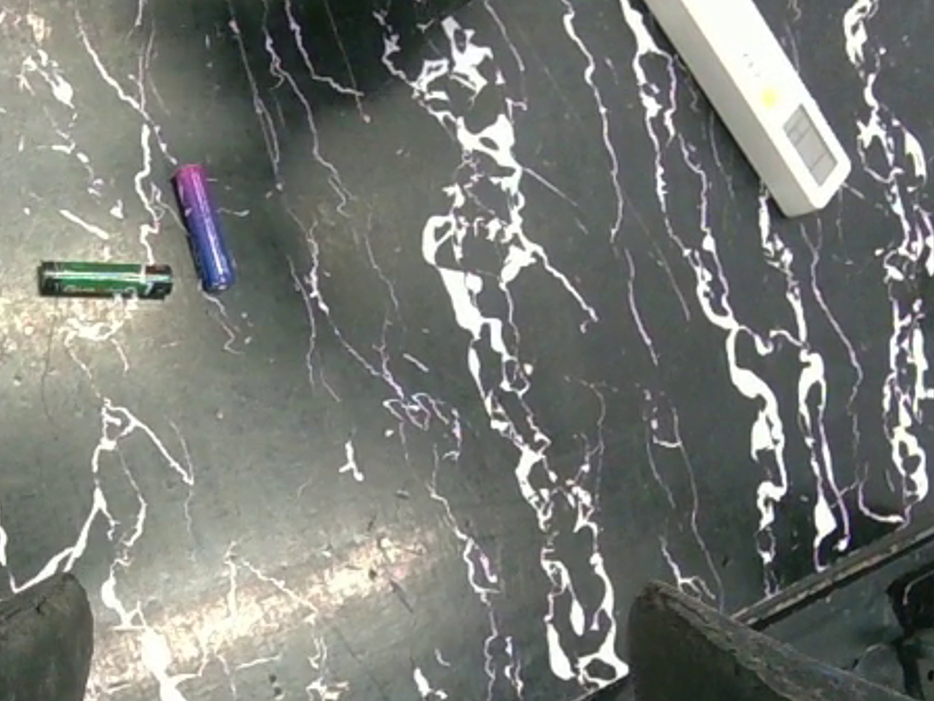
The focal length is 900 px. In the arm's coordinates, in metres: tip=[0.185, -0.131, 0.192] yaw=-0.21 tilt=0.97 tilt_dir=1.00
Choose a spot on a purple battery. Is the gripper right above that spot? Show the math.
Purple battery: at (213, 256)
Where the gripper would land: (128, 538)
Offset right in the picture ≈ 0.027 m
Offset up in the picture ≈ 0.098 m
Picture right, in the arm's axes = (cos(yaw), sin(yaw)) = (cos(-0.21), sin(-0.21)) = (0.978, -0.208)
Picture up, in the arm's axes = (-sin(yaw), cos(yaw)) = (0.208, 0.978)
Move = offset right * picture right + offset up * picture up = 0.027 * (0.978, -0.208) + 0.098 * (0.208, 0.978) = (0.047, 0.090) m
Target = tip + move = (0.185, -0.131) + (0.047, 0.090) = (0.232, -0.041) m
Length of the move = sqrt(0.047^2 + 0.090^2) = 0.102 m
Lined up (within 0.02 m)? 0.102 >= 0.02, so no
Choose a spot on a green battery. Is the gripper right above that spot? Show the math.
Green battery: at (65, 277)
Where the gripper would land: (128, 538)
Offset right in the picture ≈ -0.022 m
Offset up in the picture ≈ 0.086 m
Picture right, in the arm's axes = (cos(yaw), sin(yaw)) = (cos(-0.21), sin(-0.21)) = (0.978, -0.208)
Picture up, in the arm's axes = (-sin(yaw), cos(yaw)) = (0.208, 0.978)
Move = offset right * picture right + offset up * picture up = -0.022 * (0.978, -0.208) + 0.086 * (0.208, 0.978) = (-0.004, 0.089) m
Target = tip + move = (0.185, -0.131) + (-0.004, 0.089) = (0.181, -0.042) m
Length of the move = sqrt((-0.004)^2 + 0.089^2) = 0.089 m
Lined up (within 0.02 m)? 0.089 >= 0.02, so no
